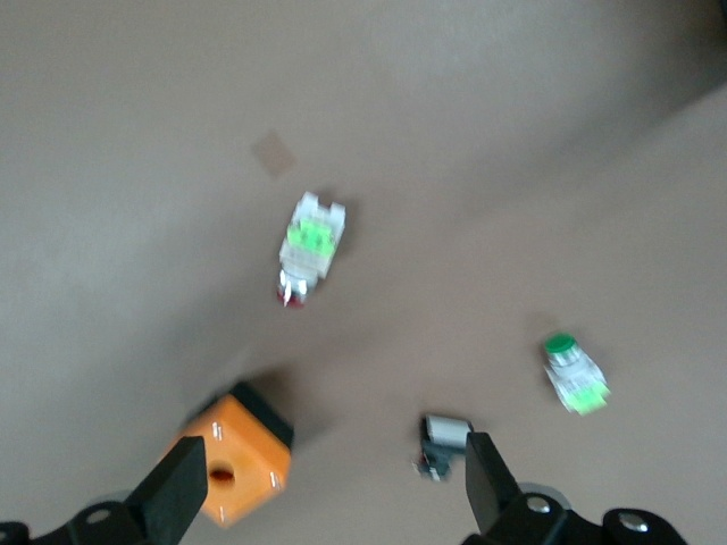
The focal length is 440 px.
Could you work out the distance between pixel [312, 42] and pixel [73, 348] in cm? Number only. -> 32.3
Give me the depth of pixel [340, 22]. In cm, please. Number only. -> 30.3
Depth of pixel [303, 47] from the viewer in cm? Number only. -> 30.8
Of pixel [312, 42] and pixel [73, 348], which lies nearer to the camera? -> pixel [312, 42]
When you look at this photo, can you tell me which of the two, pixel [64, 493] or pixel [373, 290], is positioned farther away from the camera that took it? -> pixel [64, 493]
